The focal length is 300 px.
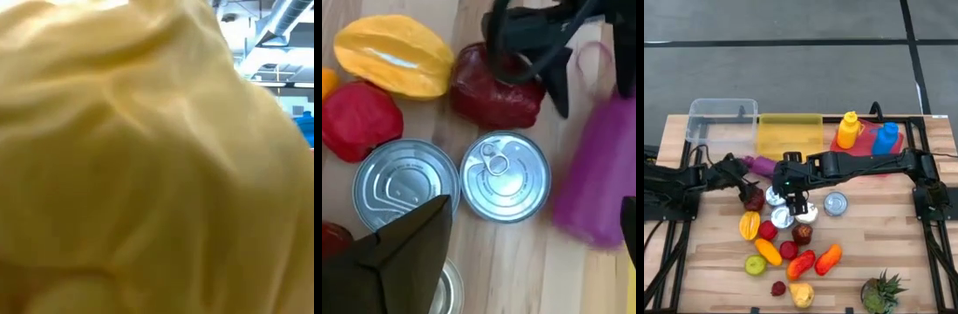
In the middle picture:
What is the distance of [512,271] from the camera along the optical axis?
295 millimetres

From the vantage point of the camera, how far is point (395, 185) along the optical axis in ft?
0.863

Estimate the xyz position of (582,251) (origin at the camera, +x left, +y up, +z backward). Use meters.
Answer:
(-0.109, -0.099, -0.310)

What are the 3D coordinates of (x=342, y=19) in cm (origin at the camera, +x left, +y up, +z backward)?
(13.2, 13.3, -30.8)

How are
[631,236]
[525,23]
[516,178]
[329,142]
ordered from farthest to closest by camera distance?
[516,178] > [329,142] > [525,23] > [631,236]

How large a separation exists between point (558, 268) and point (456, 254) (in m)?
0.105

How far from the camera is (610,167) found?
25.7 cm

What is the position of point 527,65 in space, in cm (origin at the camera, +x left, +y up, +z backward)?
(-4.0, 7.6, -24.9)

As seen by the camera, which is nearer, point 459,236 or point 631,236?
point 631,236

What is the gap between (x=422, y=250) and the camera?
0.081 metres

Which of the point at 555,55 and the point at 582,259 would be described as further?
the point at 582,259

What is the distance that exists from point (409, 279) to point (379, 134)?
0.188m

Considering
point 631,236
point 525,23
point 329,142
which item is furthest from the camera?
point 329,142

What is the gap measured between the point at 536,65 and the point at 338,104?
5.89 inches

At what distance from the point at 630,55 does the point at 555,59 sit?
87 mm

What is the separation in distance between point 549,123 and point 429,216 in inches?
10.40

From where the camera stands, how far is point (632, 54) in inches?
9.99

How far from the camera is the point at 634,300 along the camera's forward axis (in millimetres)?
309

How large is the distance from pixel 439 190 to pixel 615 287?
213mm

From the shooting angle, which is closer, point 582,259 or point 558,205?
point 558,205

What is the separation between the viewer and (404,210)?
260 millimetres

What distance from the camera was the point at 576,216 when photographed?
0.815 feet

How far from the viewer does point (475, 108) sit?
10.53 inches
